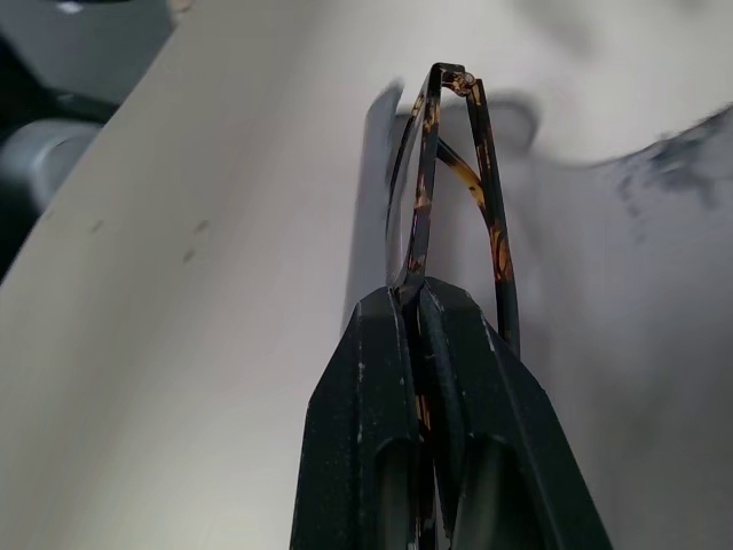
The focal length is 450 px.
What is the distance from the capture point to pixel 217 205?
16.9 centimetres

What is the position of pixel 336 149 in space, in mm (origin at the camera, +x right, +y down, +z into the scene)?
(-10, -48, 174)

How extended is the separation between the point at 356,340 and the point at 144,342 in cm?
10.6

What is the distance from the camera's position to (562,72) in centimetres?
18.2

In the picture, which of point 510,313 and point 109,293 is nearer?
point 510,313

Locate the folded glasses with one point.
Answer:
(442,194)

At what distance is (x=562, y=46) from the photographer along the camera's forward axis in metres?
0.189

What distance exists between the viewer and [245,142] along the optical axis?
18.1cm

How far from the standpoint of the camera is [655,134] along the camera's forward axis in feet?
0.540

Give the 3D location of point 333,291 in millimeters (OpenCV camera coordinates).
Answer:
(-9, 6, 148)

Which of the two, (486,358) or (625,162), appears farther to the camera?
(625,162)

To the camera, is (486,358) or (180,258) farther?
(180,258)

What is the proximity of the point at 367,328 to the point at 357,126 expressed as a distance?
12.4 cm

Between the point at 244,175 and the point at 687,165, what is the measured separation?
0.161 meters

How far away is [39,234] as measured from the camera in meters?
0.171

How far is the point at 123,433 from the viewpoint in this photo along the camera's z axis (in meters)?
0.136

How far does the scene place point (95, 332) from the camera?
15.1 centimetres

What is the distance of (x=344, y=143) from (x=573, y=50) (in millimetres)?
105
